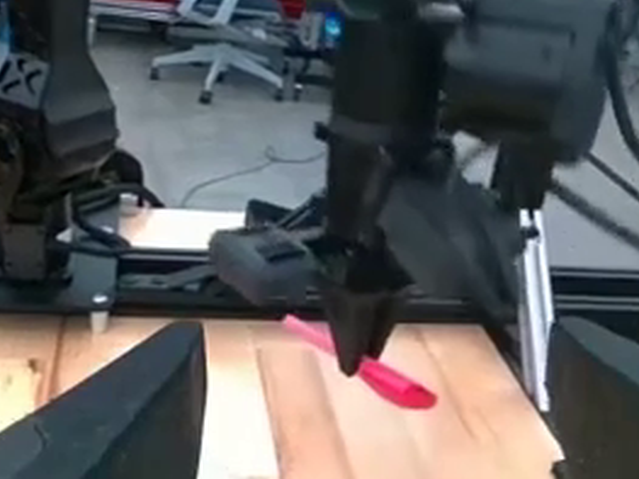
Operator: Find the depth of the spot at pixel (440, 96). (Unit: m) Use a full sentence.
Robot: Along the camera's viewing axis, the spot at pixel (440, 96) is 0.385 meters out.
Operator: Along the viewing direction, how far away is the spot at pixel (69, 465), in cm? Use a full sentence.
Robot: In this image, the depth of the spot at pixel (69, 465) is roughly 6.5 centimeters.
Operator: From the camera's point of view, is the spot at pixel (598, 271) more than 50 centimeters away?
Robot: Yep.
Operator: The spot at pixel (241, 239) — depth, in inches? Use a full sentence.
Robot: The spot at pixel (241, 239) appears at a camera distance of 15.6 inches.
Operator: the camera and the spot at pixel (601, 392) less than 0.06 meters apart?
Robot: Nope.
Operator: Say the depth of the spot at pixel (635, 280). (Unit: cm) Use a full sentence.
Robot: The estimated depth of the spot at pixel (635, 280) from the camera is 73.0 centimeters.
